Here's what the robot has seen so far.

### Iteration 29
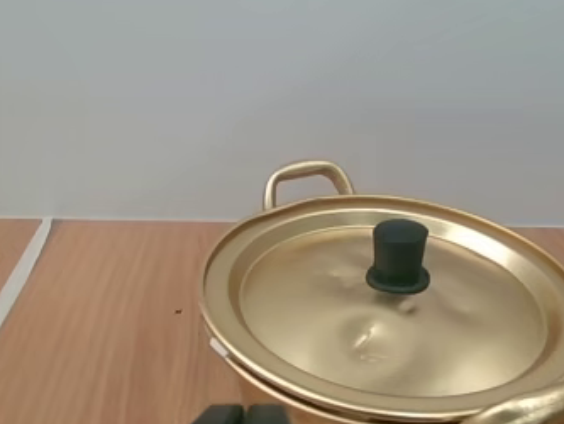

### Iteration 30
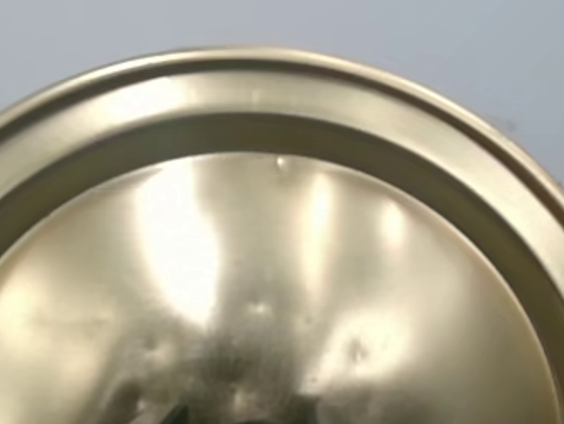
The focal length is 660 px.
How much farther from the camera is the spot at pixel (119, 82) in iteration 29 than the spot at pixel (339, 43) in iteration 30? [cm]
16.3

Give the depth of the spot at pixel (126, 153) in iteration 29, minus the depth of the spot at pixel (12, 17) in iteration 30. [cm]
17.5

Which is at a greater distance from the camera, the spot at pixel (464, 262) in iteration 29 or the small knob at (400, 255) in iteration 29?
spot at pixel (464, 262) in iteration 29

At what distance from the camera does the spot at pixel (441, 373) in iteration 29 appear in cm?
23.8

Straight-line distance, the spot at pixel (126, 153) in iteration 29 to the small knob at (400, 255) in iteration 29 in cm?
26.5

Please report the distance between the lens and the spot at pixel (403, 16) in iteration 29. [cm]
43.2

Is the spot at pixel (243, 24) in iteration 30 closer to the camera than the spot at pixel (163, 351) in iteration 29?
yes

